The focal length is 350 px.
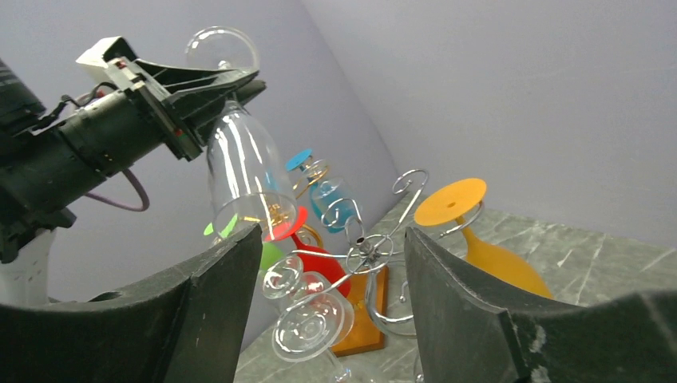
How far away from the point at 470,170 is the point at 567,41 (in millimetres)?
368

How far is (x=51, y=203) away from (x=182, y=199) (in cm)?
52.0

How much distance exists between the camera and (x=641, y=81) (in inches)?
16.90

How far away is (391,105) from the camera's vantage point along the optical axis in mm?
880

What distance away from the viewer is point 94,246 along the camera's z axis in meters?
0.707

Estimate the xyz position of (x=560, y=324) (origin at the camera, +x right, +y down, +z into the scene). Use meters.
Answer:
(0.027, 0.017, 0.043)

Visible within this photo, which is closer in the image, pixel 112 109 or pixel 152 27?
pixel 112 109

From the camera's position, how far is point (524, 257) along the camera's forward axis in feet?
2.154

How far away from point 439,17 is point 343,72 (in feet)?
1.244

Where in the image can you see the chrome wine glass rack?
(366, 250)

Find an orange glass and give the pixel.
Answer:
(500,267)

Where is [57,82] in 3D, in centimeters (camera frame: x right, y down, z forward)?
(-55.0, -20.5, 65.4)

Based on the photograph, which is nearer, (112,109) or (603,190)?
(112,109)

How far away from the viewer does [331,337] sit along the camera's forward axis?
28.8 centimetres

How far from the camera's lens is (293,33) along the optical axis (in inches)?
33.82

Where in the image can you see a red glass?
[319, 267]

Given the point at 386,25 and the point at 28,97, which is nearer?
the point at 28,97

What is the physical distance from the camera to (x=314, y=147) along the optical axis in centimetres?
92.6

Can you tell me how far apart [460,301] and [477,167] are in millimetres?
747

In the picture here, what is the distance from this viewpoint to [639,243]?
1.842 ft
